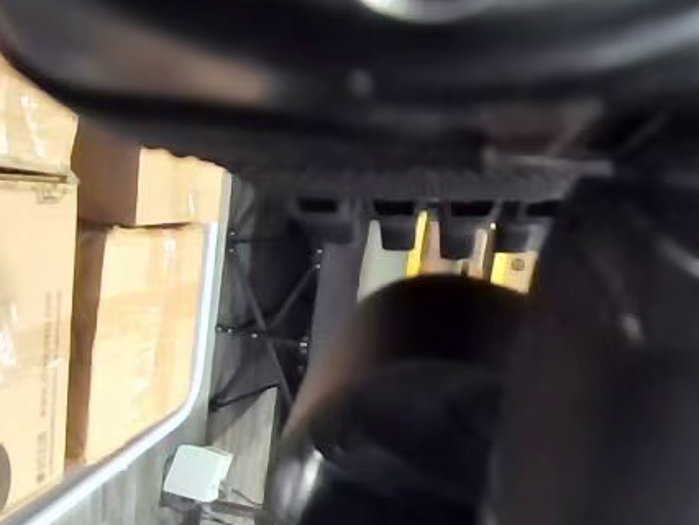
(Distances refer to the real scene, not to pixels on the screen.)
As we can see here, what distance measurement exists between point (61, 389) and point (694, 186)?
20.36 inches

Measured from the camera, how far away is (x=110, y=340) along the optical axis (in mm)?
515

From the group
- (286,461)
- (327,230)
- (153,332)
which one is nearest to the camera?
(327,230)

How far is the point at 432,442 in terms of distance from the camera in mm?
128

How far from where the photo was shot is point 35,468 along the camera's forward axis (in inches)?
17.73

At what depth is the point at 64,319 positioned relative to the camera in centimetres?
45.7

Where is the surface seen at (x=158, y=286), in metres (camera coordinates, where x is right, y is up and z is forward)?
(-0.204, -0.028, 0.580)

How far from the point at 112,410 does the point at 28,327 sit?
151 millimetres

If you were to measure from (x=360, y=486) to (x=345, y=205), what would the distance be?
0.089m

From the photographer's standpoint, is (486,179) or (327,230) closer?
(486,179)

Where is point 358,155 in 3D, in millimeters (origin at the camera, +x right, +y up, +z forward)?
(1, 14, 64)

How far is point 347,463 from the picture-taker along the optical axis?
13.5 cm

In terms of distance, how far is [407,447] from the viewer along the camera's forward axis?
13.0cm

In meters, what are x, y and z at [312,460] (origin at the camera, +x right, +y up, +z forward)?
(-0.010, -0.053, 0.132)

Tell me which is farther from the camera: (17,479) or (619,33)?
(17,479)

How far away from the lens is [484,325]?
10.2 centimetres

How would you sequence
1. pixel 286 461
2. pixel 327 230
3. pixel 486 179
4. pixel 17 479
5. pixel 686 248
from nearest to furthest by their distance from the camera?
1. pixel 686 248
2. pixel 486 179
3. pixel 327 230
4. pixel 286 461
5. pixel 17 479

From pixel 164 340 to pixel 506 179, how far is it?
23.59 inches

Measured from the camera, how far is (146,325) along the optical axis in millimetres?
571

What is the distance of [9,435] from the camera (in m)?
0.419

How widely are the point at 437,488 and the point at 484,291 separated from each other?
0.068 m

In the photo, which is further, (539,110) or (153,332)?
(153,332)

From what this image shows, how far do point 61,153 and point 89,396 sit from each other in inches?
8.78
